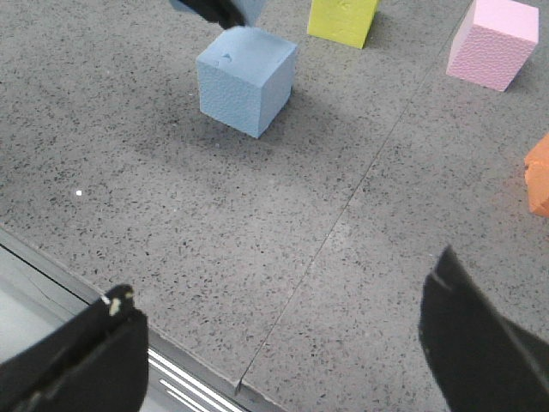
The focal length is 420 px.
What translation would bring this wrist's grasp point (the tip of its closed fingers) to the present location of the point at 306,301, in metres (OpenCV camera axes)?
(0.021, 0.040, 0.173)

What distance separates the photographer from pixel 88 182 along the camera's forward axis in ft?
1.074

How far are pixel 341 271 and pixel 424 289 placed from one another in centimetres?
19.4

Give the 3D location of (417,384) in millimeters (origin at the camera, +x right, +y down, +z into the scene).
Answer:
(91, 117, 266)

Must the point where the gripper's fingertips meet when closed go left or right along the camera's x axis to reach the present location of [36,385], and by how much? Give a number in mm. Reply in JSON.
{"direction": "left", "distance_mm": 42}

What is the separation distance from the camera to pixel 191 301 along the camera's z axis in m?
0.282

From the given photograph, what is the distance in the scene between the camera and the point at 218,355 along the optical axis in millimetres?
264

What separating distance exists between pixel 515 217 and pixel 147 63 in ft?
1.156

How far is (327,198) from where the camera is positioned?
33.9cm

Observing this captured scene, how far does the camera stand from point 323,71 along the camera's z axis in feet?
1.390

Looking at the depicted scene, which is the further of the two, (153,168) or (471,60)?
(471,60)

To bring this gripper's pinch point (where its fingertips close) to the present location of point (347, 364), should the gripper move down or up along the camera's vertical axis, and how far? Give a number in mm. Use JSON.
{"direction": "down", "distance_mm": 74}

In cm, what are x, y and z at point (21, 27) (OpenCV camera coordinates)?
(-24.8, -16.7, 42.1)

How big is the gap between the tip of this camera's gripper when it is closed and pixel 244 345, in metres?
0.167

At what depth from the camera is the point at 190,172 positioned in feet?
1.120

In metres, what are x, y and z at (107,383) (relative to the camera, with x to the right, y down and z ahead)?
(-0.037, 0.042, 0.095)

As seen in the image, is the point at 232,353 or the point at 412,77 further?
the point at 412,77

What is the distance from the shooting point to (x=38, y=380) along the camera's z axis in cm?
7.2

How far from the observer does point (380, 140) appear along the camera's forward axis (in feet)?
1.242

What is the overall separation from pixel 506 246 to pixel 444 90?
0.173 m

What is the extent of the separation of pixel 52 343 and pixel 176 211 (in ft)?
0.783

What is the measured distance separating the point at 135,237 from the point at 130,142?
0.091 metres

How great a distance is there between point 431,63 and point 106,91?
326 millimetres

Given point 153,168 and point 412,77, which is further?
point 412,77

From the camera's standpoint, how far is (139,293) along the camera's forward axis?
28.2cm

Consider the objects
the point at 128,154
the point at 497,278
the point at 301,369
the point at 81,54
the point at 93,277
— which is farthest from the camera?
the point at 81,54

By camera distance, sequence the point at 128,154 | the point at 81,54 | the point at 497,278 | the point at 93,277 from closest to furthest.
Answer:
the point at 93,277, the point at 497,278, the point at 128,154, the point at 81,54
